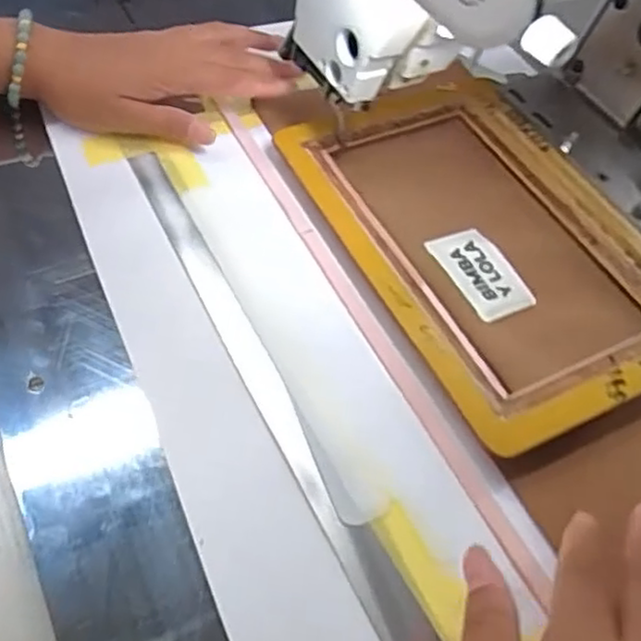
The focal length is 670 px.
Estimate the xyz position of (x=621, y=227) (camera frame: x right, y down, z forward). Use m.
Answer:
(0.174, -0.059, 0.432)

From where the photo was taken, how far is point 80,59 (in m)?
0.39

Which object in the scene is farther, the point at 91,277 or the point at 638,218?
the point at 638,218

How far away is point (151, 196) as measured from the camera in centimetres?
39.7

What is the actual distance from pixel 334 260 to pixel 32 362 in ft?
0.58

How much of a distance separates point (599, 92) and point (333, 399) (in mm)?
292

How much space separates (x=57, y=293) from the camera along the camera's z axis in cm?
34.5

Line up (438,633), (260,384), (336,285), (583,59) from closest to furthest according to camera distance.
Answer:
1. (438,633)
2. (260,384)
3. (336,285)
4. (583,59)

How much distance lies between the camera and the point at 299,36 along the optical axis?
376mm

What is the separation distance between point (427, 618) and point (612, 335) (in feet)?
0.61

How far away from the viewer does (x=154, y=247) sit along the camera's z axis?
1.233ft

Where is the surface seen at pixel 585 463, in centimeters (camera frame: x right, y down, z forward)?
(12.6, 6.7, 37.3)

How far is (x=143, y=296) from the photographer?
0.36 m

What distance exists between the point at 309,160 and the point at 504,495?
0.21 m

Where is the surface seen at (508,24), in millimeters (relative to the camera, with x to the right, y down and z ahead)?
(64, -103, 233)

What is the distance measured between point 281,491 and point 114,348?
0.11 m

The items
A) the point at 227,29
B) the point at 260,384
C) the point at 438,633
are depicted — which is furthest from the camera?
the point at 227,29

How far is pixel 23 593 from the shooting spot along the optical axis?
0.944 feet

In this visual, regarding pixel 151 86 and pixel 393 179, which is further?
pixel 393 179

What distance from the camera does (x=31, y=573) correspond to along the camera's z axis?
11.43 inches

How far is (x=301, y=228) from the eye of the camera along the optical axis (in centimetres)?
40.6

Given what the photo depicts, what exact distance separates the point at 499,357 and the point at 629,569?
117 millimetres

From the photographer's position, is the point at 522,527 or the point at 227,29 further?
the point at 227,29
